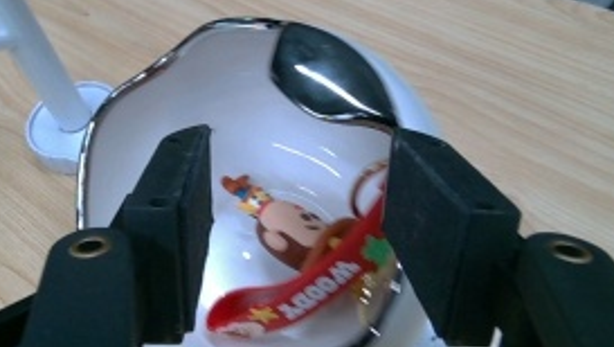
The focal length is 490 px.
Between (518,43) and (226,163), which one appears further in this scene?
(518,43)

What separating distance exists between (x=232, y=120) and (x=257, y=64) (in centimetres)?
3.1

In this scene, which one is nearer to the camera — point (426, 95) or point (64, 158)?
point (64, 158)

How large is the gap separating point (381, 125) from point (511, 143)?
0.158 m

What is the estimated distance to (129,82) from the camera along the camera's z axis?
7.22 inches

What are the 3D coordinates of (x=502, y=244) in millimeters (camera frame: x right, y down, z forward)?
(30, 11, 78)

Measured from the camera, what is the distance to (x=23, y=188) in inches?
10.41

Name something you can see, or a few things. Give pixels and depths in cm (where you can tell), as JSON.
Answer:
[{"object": "strap", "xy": [302, 294]}, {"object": "bowl", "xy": [156, 82], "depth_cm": 18.8}, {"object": "cartoon figure charm", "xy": [280, 219], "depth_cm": 19.3}]

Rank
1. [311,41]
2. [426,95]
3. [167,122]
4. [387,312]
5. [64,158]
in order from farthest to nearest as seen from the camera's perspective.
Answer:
1. [426,95]
2. [64,158]
3. [167,122]
4. [311,41]
5. [387,312]

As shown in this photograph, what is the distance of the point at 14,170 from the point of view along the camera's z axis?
0.271 metres

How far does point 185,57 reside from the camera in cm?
18.6

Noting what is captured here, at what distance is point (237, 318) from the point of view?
0.510 ft

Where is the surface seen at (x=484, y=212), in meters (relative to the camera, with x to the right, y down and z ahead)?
(0.026, 0.006, 0.076)

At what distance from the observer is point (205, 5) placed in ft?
1.120

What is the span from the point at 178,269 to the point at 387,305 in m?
0.069

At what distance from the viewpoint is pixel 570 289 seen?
0.217ft

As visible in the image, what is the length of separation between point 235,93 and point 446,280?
0.436 ft

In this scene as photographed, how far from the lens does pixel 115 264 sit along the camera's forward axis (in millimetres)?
64
